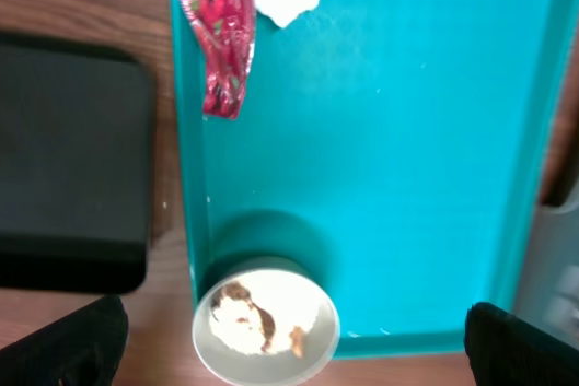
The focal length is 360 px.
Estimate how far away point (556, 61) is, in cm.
28.3
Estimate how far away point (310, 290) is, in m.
0.315
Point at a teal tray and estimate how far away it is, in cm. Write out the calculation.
Position in the image: (366, 178)
Edge pixels: (182, 174), (540, 174)
Size in the image = 540 - 182 = 358 px
Actual size ~ 30.6 cm
Distance from the camera = focal length * actual size / size in the image = 360 * 30.6 / 358 = 30.8 cm
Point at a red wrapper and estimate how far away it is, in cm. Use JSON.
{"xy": [220, 12], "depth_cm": 23.5}
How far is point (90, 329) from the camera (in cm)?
7.9
